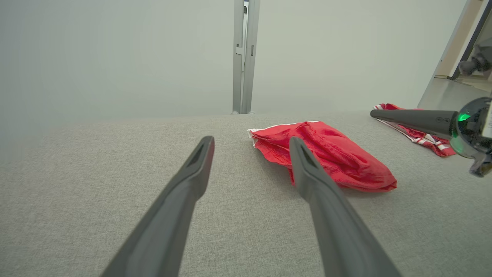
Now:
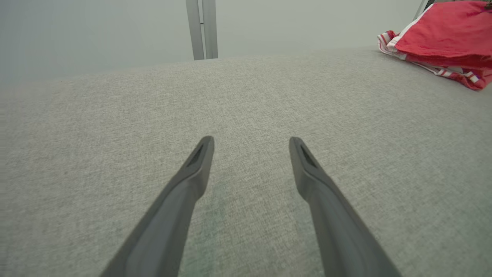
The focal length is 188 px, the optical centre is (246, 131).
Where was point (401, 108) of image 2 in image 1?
hidden
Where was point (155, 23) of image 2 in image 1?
[209, 81]
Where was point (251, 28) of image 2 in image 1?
[279, 88]
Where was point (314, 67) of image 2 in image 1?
hidden
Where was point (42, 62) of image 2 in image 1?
[128, 100]
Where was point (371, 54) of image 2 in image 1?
[366, 120]
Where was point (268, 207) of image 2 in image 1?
[268, 204]
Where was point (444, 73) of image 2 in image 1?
[419, 141]
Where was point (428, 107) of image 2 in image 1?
[388, 166]
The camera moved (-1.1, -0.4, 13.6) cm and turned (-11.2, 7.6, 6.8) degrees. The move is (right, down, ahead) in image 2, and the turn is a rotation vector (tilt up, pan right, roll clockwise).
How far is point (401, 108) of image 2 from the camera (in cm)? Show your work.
Same point in image 1: hidden, so can't triangulate
Depth ≈ 20.3 cm
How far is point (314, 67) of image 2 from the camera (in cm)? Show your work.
Same point in image 1: hidden, so can't triangulate
Depth ≈ 28.2 cm
